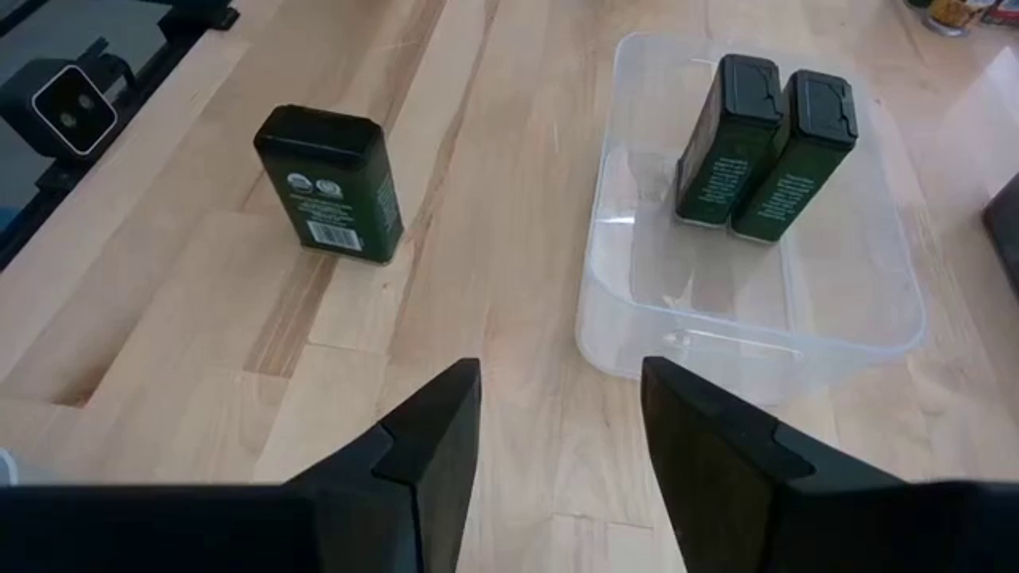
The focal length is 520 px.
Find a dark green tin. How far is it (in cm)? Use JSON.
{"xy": [320, 148], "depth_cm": 23.9}
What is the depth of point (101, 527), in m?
0.036
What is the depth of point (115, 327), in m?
0.274
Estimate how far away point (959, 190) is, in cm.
35.8
